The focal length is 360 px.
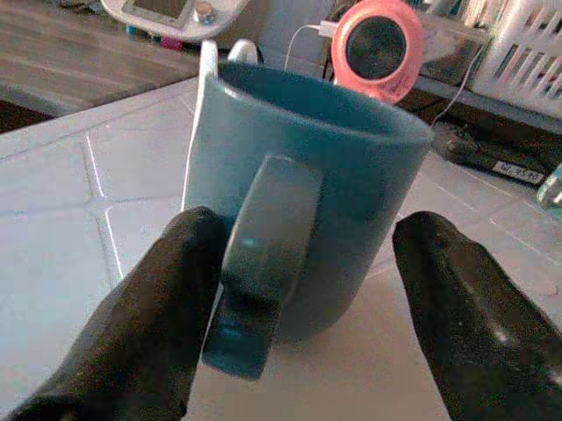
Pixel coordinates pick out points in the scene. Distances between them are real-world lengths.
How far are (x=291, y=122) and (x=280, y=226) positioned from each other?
2.8cm

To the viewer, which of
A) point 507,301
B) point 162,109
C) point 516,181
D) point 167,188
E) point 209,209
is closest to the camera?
point 507,301

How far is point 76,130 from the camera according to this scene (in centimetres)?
24.6

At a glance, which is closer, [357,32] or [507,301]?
[507,301]

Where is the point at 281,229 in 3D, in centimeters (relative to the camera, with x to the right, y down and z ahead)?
(0.0, 0.4, 6.6)

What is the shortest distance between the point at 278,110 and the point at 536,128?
21.82 inches

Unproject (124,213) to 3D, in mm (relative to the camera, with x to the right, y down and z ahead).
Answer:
(-77, 4, 175)

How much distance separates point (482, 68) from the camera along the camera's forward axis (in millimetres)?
484

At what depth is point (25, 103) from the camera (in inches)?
12.77

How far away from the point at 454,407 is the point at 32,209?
0.179m

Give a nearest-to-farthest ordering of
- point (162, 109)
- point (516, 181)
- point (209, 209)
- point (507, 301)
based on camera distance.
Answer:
point (507, 301) → point (209, 209) → point (162, 109) → point (516, 181)

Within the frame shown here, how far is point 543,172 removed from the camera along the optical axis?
419 millimetres

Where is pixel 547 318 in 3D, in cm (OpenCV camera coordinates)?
(4.3, 1.8, 5.7)

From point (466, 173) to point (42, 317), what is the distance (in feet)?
1.363

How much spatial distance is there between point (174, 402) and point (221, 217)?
4.8cm

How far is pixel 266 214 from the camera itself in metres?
0.069

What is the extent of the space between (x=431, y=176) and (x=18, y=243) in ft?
1.132

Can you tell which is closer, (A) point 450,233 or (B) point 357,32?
(A) point 450,233

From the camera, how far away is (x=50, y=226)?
15.4 cm

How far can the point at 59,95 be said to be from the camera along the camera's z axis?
0.323 m

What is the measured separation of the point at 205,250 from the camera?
0.079 m

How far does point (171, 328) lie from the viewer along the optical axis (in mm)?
62

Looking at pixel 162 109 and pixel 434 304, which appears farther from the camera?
pixel 162 109
